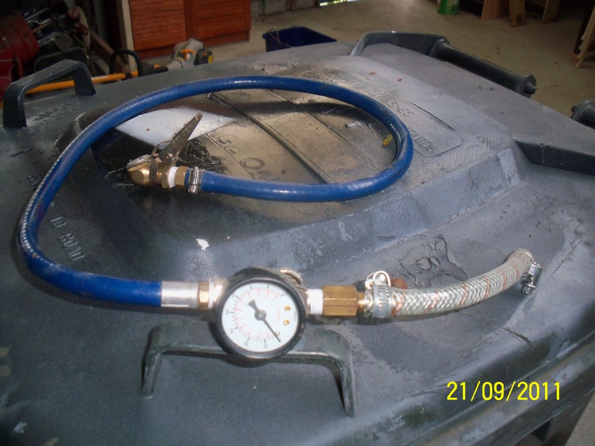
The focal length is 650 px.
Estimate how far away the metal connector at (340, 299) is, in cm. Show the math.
Opposite edges: (323, 301), (358, 301)
Actual span ~ 1.9 cm
Span in the image = 358 - 323 = 35 px
Depth = focal length * actual span / span in the image = 650 * 1.9 / 35 = 35.3 cm
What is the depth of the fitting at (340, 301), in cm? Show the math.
Opposite edges: (323, 301), (358, 301)
Actual span ~ 1.9 cm
Span in the image = 358 - 323 = 35 px
Depth = focal length * actual span / span in the image = 650 * 1.9 / 35 = 35.3 cm
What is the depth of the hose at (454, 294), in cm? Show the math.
Opposite edges: (363, 310), (539, 266)
Actual span ~ 10.8 cm
Span in the image = sqrt((539 - 363)**2 + (310 - 266)**2) = 181 px
Depth = focal length * actual span / span in the image = 650 * 10.8 / 181 = 38.8 cm
